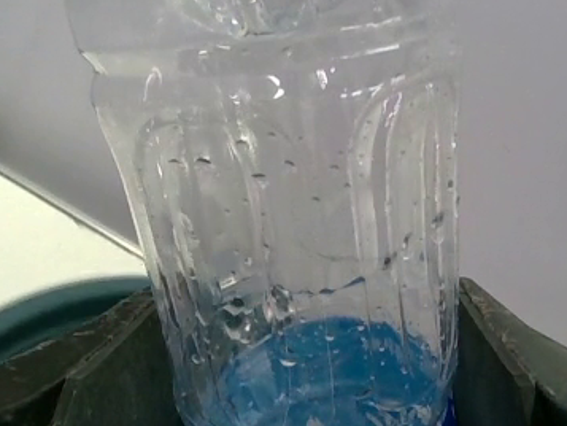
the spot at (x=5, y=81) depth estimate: 0.640 meters
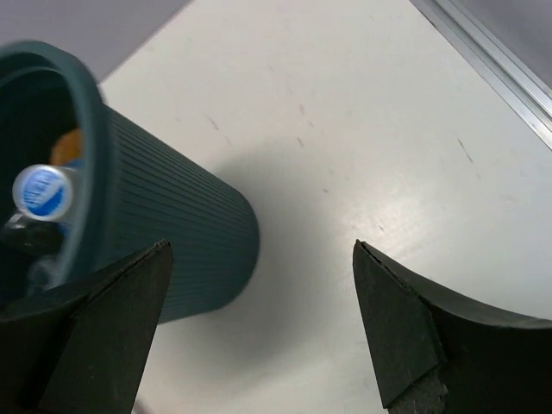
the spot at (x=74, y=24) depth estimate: 0.494 meters
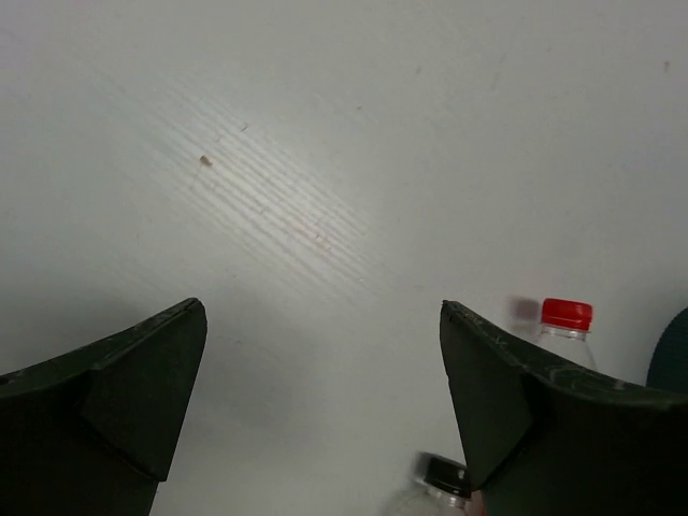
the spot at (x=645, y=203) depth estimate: 0.364 meters
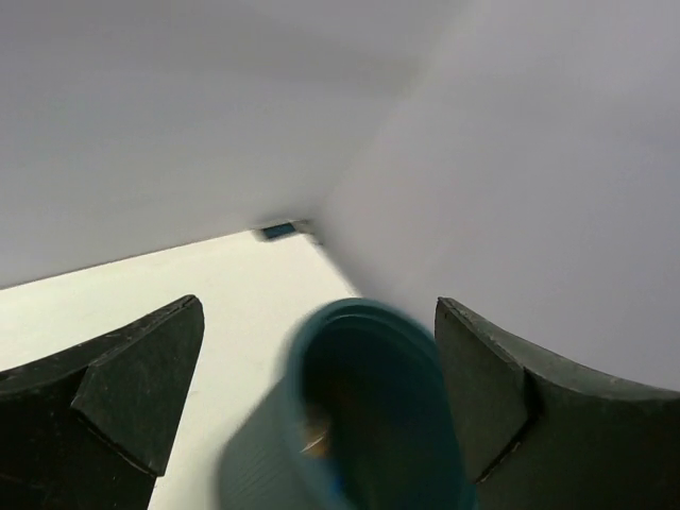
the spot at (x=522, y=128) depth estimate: 0.626 meters
